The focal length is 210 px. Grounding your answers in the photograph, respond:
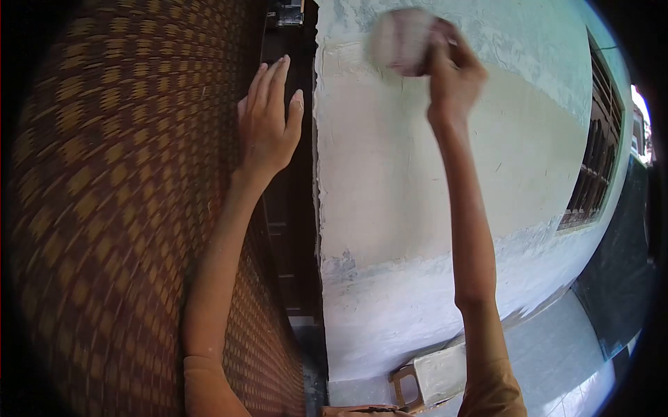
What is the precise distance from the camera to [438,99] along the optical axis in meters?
0.174

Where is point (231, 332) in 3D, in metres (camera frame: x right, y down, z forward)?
(-0.203, 0.236, 0.342)

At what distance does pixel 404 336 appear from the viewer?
73.8cm

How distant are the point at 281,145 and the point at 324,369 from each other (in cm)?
147.1

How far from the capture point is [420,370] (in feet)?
2.513

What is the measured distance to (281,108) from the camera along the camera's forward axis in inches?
8.98

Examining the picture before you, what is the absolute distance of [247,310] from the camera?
1.481 ft

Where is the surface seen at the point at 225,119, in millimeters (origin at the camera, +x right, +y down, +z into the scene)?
(-177, -154, 294)

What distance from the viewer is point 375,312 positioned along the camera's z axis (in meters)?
0.588

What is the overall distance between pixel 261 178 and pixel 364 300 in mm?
442

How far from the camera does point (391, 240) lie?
423mm

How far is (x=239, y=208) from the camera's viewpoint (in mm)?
232

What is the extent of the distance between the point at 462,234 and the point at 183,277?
14.03 inches

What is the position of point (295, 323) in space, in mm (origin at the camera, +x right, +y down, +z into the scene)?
(-294, 845, 1469)

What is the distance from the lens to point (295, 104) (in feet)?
0.775

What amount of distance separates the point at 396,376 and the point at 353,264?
124.6cm
